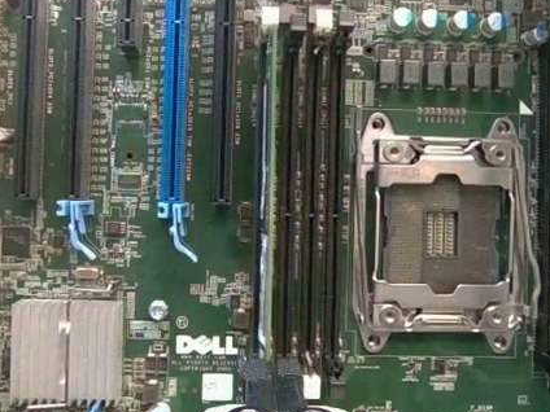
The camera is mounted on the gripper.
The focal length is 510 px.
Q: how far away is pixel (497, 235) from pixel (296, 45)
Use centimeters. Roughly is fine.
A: 12 centimeters
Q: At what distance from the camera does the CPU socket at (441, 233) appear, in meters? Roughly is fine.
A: 0.23 meters
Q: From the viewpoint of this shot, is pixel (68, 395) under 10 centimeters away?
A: no
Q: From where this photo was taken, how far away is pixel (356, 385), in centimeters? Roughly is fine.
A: 23 centimeters
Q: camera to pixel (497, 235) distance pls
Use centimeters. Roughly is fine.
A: 23 centimeters
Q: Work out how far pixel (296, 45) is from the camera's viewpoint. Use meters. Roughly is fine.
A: 0.22 meters
